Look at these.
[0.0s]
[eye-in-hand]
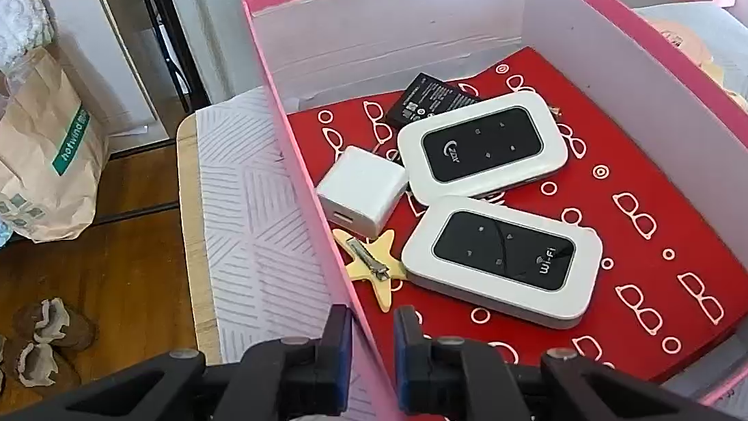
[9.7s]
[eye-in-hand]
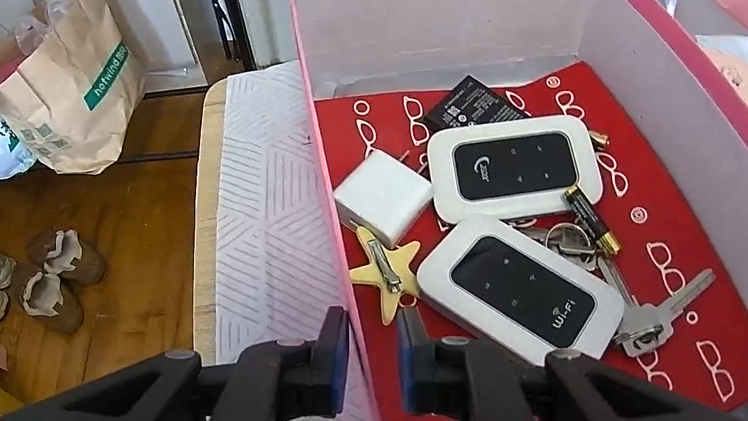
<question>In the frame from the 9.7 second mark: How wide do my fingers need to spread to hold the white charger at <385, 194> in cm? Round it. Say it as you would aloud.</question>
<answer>four centimetres</answer>
